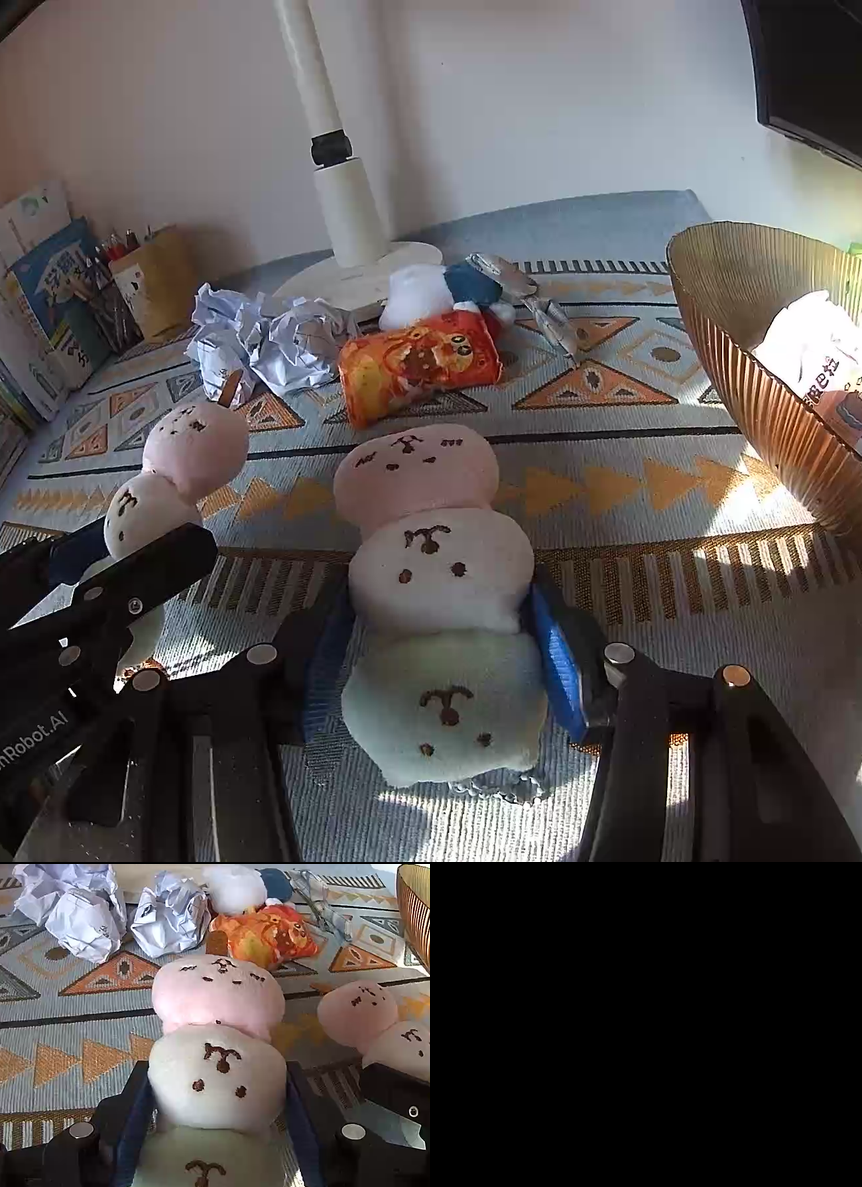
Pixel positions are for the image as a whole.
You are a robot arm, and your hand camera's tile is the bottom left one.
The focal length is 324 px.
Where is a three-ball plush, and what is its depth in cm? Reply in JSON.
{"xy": [215, 1087], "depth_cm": 9.4}
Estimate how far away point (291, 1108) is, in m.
0.10
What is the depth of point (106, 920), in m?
0.19
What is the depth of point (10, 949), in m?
0.21
